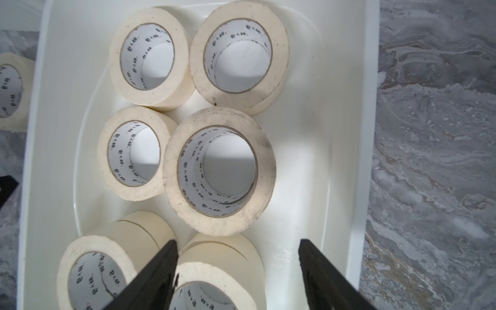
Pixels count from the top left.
- To centre the roll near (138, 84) in the next shot, should the wrist yaw right or left?
- Left
- From the camera's view, which way should the gripper move to reach the roll: right or left?
- Left
